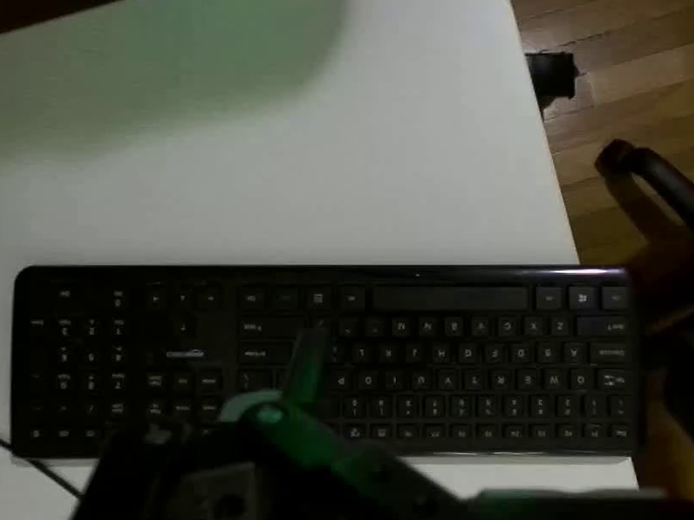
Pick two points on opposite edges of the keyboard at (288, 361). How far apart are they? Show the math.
Actual size ≈ 44.8 cm
Endpoints: (11, 362), (637, 361)
Size in the image = √((637 - 11)² + (362 - 361)²) = 626 px
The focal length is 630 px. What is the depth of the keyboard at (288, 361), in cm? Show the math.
Depth = focal length · actual size / size in the image = 630 · 44.8 / 626 = 45.1 cm
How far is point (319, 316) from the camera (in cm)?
44.9
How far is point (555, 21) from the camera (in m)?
1.268
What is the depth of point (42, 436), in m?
0.445
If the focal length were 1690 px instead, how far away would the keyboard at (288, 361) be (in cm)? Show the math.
Depth = focal length · actual size / size in the image = 1690 · 44.8 / 626 = 120.9 cm
